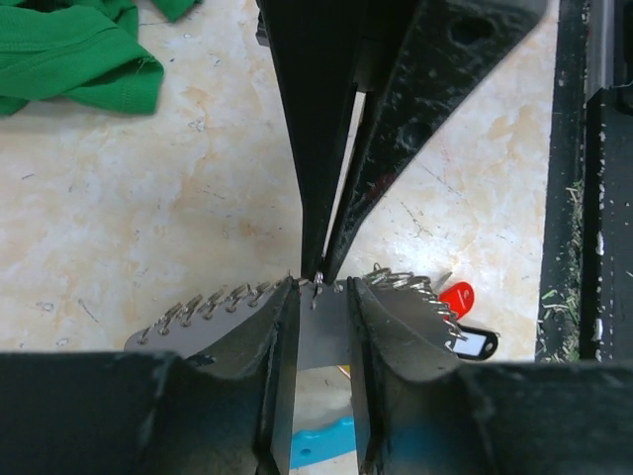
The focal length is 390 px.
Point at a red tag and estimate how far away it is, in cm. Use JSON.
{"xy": [460, 296], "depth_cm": 25.5}
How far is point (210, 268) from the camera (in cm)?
25.1
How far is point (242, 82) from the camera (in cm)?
29.7
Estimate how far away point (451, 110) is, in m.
0.09
